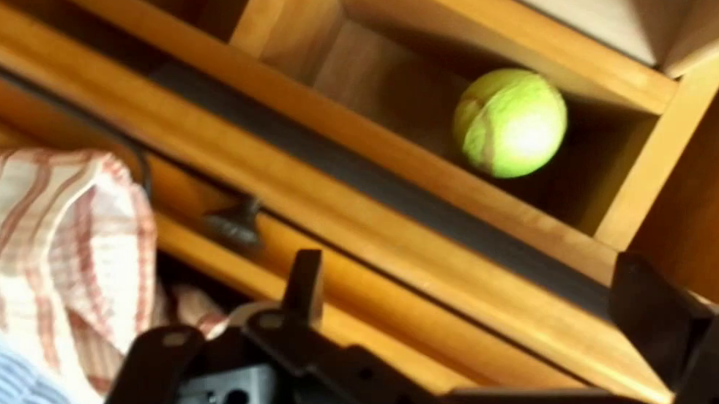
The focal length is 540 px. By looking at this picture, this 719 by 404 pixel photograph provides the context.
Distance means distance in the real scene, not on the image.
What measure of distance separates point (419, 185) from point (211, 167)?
106mm

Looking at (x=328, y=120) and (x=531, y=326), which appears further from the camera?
(x=328, y=120)

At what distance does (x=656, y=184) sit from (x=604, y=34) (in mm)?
78

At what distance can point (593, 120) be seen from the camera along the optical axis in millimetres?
311

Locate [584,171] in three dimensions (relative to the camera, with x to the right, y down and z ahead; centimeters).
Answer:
(13.3, -1.8, 31.7)

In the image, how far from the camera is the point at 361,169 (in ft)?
0.87

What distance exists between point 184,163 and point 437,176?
12.3 centimetres

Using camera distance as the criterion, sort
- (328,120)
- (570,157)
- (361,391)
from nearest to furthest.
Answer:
1. (361,391)
2. (328,120)
3. (570,157)

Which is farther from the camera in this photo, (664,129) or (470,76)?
(470,76)

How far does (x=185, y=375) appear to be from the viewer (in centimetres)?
9.8

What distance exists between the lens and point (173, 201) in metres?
0.25

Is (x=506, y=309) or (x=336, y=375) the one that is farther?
(x=506, y=309)

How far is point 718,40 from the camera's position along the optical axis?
229 mm

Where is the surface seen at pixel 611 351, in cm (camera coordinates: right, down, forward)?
(10.2, 6.0, 21.5)

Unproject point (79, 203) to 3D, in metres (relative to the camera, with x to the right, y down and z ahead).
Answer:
(-0.116, 0.001, 0.225)

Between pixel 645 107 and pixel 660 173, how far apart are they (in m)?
0.03

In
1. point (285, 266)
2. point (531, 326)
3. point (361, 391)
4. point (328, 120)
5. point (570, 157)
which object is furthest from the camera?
point (570, 157)

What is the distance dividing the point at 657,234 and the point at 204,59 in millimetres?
302

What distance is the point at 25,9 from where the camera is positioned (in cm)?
27.3

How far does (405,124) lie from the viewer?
39.1 cm

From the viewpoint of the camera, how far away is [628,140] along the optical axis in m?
0.28

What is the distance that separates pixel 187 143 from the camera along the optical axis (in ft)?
0.74
